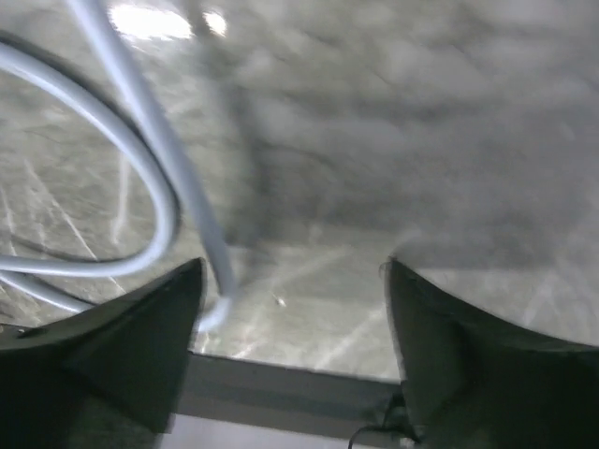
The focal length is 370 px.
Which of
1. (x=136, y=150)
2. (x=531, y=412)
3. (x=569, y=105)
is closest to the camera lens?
(x=531, y=412)

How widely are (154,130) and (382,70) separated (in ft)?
0.249

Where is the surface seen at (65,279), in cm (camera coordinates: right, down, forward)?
(-13.4, 3.1, 20.2)

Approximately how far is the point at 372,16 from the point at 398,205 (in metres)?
0.063

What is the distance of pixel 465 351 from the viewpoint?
0.073 m

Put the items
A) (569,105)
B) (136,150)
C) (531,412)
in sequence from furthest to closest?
(136,150), (569,105), (531,412)

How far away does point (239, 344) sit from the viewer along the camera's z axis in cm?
22.5

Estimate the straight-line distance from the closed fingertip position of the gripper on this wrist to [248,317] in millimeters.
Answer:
67

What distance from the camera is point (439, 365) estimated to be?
0.291 feet

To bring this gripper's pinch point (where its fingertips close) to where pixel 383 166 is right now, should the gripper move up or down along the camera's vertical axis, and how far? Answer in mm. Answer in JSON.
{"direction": "up", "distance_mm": 37}

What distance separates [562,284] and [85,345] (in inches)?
6.55

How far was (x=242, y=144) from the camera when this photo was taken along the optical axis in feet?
0.406

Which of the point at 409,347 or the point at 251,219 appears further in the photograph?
the point at 251,219

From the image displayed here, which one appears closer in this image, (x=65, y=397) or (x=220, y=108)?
(x=65, y=397)

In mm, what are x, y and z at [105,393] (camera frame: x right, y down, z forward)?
(-44, 38, 80)

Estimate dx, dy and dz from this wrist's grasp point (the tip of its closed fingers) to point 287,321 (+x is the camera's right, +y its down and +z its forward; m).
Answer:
(-0.005, 0.035, 0.049)

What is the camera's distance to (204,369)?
25.4 cm

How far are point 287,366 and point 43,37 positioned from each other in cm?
20.4

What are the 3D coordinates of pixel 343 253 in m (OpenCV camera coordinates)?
(0.015, 0.013, 0.154)

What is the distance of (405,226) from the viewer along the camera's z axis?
0.455 ft

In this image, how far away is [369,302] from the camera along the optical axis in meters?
0.175

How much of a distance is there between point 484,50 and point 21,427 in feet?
0.414

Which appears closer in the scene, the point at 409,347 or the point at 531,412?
the point at 531,412

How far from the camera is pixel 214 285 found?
0.600 ft

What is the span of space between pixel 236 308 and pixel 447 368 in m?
0.133

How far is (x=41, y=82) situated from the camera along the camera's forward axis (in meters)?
0.117

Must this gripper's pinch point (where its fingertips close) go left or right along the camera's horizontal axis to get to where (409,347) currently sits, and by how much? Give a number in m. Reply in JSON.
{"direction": "right", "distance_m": 0.038}
